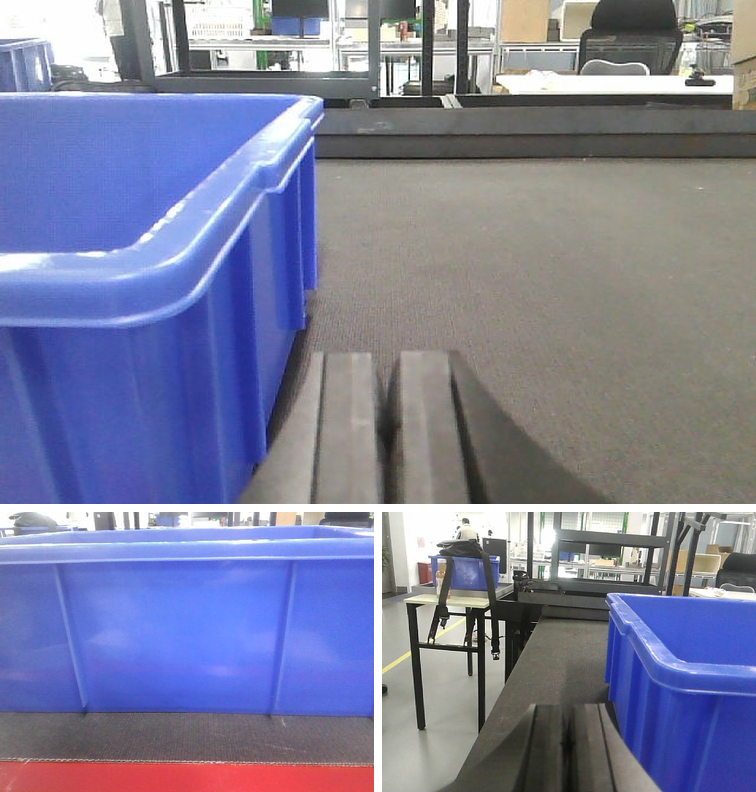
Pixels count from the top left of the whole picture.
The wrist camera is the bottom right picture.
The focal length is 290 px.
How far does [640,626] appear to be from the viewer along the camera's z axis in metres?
0.28

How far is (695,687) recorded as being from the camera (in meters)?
0.18

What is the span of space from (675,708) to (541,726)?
0.15 metres

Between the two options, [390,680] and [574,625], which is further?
[390,680]

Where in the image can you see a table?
[452, 600]

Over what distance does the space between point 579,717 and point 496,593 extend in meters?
1.51

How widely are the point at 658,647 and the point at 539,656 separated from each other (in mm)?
477

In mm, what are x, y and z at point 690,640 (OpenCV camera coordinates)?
(225, 0, 507)

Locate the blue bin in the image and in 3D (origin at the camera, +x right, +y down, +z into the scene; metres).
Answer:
[685, 686], at (0.079, 0.030, 0.185)

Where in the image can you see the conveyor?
(564,652)

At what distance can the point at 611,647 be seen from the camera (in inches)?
18.78

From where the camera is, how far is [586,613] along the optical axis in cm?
103.6

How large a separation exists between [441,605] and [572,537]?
0.82 metres

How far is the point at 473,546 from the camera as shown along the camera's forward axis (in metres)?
1.50

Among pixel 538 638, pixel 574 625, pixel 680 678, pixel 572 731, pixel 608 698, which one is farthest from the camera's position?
pixel 574 625

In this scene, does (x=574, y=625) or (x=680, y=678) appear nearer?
(x=680, y=678)

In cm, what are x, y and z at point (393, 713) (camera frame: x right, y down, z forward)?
(-102.6, 44.6, 176.4)

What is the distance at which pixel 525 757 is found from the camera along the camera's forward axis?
0.07 meters

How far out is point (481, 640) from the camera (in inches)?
56.14

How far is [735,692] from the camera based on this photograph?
7.14 inches
